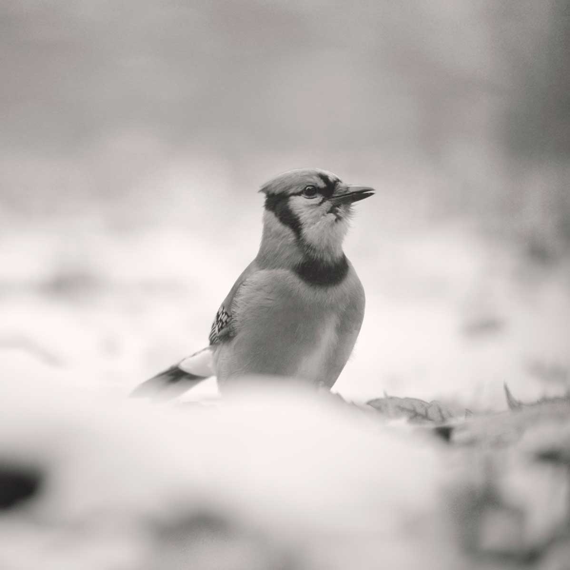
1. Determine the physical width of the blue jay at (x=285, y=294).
7.0 centimeters.
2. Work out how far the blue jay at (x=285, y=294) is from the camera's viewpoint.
56.2 centimeters.
